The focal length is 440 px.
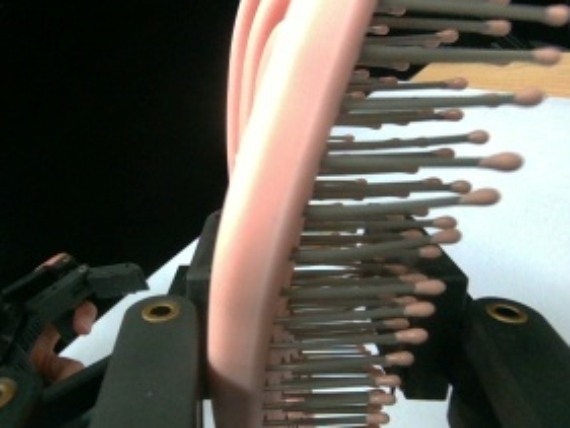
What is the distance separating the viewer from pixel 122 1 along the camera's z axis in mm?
927

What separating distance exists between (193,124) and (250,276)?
109.4cm

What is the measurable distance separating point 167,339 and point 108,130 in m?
1.02

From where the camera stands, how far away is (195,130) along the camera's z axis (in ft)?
3.65

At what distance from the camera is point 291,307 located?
0.07 m

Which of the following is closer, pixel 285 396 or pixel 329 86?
pixel 329 86

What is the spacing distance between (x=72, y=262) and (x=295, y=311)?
292 mm

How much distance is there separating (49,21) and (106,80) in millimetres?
153

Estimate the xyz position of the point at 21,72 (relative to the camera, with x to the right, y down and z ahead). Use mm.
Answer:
(-525, -283, 850)

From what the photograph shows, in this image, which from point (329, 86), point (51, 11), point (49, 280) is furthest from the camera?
point (51, 11)

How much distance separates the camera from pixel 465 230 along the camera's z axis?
1.081 ft

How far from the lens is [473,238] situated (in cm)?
32.1

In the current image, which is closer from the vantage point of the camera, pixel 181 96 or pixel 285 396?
pixel 285 396

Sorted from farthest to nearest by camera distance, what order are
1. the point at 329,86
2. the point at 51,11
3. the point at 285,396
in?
the point at 51,11 > the point at 285,396 > the point at 329,86

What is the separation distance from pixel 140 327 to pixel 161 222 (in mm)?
1105

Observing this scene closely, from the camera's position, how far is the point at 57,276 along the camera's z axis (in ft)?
1.01

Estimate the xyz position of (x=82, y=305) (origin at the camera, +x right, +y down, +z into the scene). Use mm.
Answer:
(-147, 66, 311)

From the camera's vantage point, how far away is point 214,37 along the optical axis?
1067mm

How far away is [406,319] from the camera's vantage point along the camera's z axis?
7.7 cm

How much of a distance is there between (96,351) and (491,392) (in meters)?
0.44

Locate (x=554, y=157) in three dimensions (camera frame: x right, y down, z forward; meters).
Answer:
(0.203, -0.043, 0.342)

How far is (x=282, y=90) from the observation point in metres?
0.06

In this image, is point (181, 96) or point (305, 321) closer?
point (305, 321)
